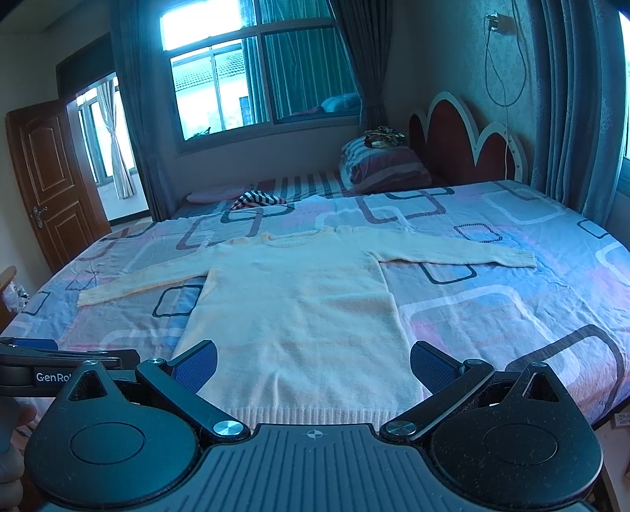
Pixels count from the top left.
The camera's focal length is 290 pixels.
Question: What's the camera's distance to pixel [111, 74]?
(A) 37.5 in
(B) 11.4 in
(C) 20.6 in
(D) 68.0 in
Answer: D

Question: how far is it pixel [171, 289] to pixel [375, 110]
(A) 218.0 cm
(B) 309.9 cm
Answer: A

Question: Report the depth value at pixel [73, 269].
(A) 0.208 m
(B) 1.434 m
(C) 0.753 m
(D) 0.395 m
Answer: C

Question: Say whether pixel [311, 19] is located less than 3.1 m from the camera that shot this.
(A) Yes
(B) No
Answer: A

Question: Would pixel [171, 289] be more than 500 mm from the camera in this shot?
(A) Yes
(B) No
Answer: A

